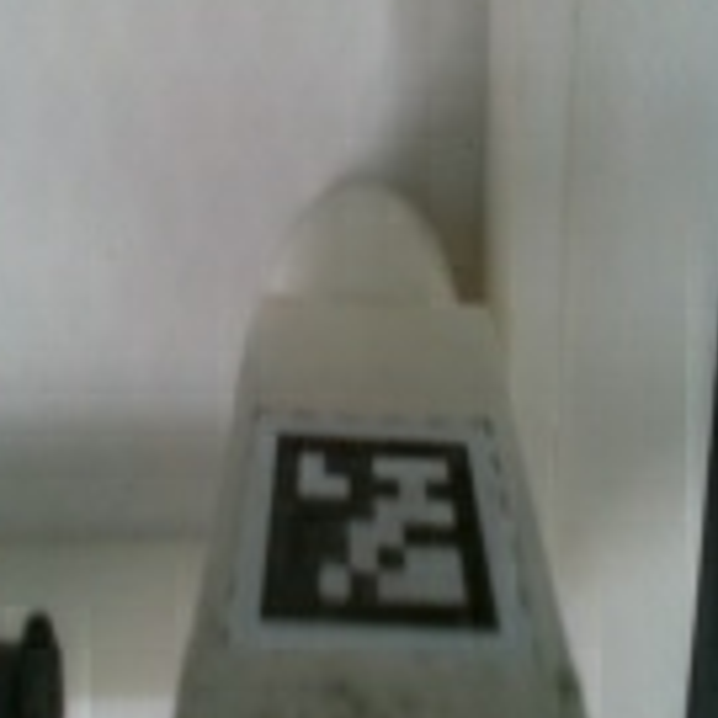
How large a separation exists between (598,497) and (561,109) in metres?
0.031

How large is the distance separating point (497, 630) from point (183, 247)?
7.7 centimetres

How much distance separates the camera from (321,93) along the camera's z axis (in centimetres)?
12.8

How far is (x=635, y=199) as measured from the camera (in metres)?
0.106

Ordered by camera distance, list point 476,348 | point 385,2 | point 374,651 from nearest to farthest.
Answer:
1. point 374,651
2. point 476,348
3. point 385,2

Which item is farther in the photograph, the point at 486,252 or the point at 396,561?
the point at 486,252

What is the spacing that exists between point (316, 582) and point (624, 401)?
0.199 ft

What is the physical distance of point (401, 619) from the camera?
71mm

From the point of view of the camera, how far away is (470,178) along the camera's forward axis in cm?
13.1

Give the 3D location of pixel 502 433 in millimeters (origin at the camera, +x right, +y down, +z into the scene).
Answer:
(16, 5, 92)

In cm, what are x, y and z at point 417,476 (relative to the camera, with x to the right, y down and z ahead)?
(0.6, 0.7, 8.6)

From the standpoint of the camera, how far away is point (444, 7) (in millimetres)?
125

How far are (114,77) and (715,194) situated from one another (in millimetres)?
86

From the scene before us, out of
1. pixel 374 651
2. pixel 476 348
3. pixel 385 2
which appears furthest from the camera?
pixel 385 2

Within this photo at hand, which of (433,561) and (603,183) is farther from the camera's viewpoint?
(603,183)

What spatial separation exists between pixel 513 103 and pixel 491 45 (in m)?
0.021

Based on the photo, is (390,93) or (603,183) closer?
(603,183)

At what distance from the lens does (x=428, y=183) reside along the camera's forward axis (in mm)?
131

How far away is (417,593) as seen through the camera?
0.074 m

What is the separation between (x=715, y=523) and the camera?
0.147 m

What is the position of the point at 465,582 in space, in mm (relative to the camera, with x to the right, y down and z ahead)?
(9, 11, 76)

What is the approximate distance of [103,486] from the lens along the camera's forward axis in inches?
5.60
